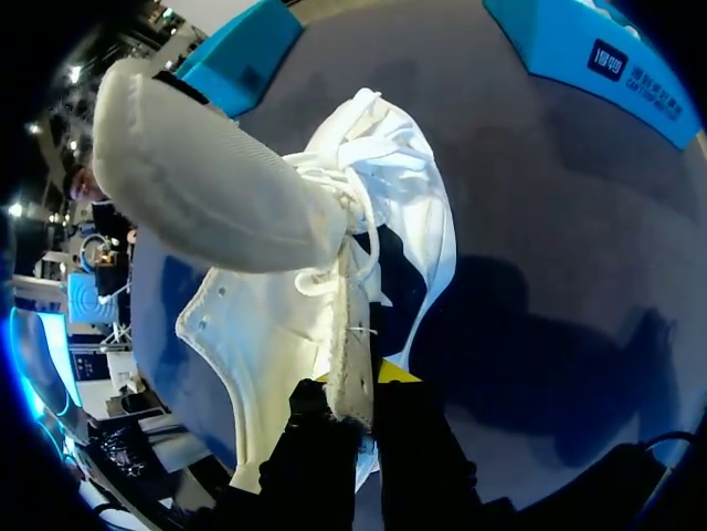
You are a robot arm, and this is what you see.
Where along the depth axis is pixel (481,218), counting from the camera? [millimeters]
About 170 mm.
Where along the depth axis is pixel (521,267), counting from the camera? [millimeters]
About 156 mm.
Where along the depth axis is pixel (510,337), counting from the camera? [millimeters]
About 155 mm.
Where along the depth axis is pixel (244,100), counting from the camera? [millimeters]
About 264 mm.
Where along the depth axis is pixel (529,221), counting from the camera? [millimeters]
About 156 mm.
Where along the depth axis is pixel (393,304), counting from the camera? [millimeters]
About 185 mm.
